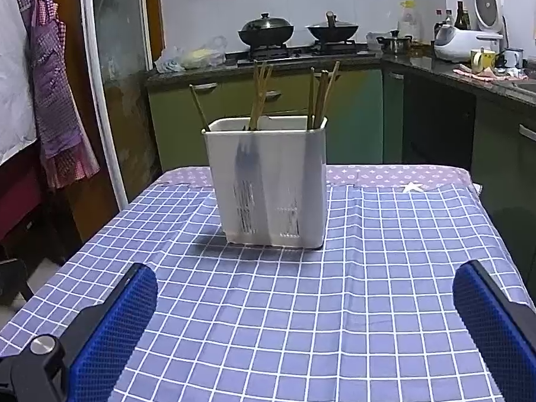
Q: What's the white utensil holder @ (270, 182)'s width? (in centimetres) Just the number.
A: 13.7
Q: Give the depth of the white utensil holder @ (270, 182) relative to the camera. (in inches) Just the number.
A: 16.6
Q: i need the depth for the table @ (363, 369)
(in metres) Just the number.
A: 0.275
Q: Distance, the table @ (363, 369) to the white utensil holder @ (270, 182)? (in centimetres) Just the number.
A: 23.2
